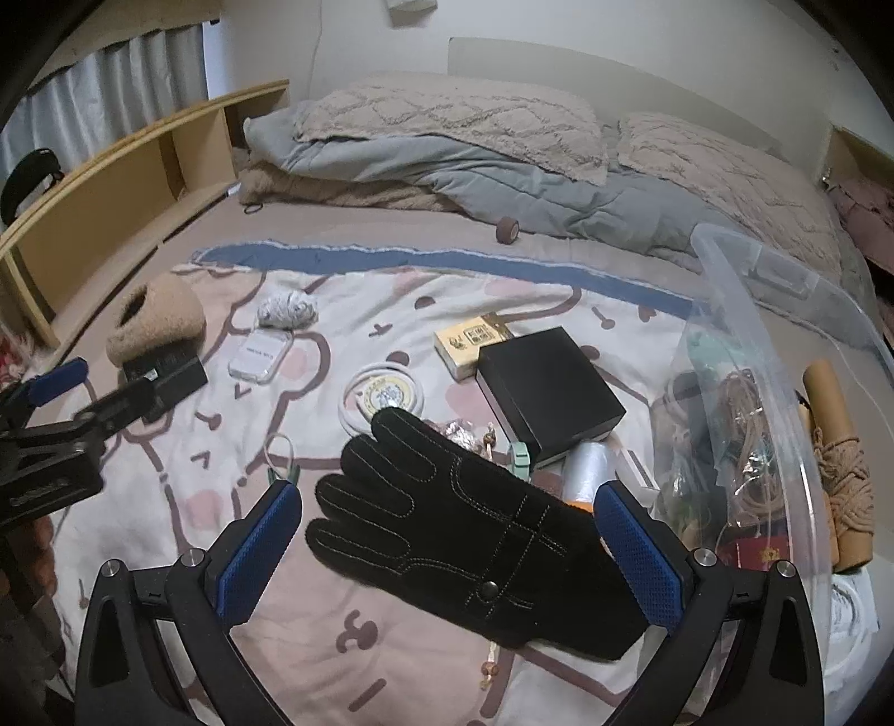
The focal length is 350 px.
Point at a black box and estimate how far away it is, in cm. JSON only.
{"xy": [547, 396], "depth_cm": 28.7}
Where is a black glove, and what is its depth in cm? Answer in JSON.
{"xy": [429, 522], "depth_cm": 22.4}
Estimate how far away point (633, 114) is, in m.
0.591
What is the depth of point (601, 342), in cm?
37.0
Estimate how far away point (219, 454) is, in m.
0.291
